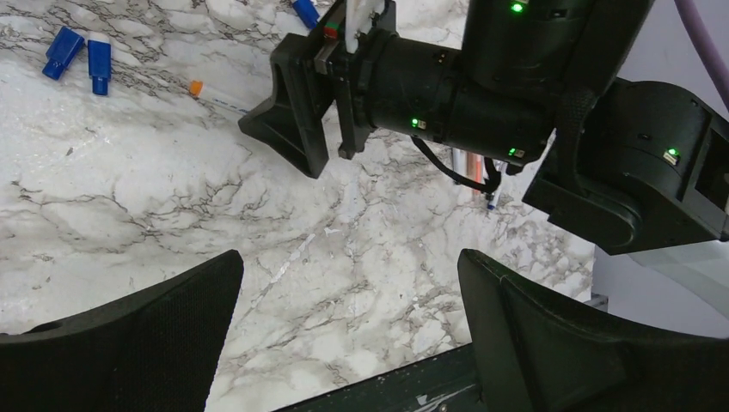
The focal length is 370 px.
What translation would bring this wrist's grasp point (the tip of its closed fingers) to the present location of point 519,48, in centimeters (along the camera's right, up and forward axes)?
(7.1, 8.7, 0.6)

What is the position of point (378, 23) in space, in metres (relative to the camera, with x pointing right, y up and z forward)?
(0.006, 0.111, 0.219)

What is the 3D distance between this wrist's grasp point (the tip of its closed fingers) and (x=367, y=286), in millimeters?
276

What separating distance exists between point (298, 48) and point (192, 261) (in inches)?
8.04

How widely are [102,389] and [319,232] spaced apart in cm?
30.7

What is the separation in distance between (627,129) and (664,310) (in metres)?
0.714

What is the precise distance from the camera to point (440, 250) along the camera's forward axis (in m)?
0.482

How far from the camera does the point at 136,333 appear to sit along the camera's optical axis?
0.260 feet

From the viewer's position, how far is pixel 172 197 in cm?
29.5

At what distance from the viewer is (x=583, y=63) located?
157 mm

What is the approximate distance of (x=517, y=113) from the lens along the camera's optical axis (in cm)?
19.7

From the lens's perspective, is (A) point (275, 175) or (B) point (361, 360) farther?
(B) point (361, 360)

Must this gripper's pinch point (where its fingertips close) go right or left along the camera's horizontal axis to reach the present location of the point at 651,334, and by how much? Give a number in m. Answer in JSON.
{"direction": "right", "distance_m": 0.056}

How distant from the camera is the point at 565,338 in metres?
0.071

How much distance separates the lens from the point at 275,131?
0.270 meters

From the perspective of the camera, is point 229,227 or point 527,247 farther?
point 527,247

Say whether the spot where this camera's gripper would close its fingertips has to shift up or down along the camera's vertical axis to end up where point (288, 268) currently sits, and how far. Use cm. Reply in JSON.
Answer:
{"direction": "down", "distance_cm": 3.7}

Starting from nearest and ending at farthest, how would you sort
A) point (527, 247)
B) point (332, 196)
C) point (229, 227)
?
1. point (229, 227)
2. point (332, 196)
3. point (527, 247)

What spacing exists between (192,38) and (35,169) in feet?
0.477

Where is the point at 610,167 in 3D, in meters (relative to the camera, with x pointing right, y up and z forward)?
(0.114, 0.020, 0.174)

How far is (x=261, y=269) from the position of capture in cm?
34.4

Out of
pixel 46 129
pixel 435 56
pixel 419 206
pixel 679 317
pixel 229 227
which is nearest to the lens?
pixel 435 56

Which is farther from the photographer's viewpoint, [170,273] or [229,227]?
[229,227]

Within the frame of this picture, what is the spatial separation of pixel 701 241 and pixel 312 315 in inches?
12.23

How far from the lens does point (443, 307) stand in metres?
0.494

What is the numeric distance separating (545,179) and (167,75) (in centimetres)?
27.8

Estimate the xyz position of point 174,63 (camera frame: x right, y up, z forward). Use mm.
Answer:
(-151, 115, 287)
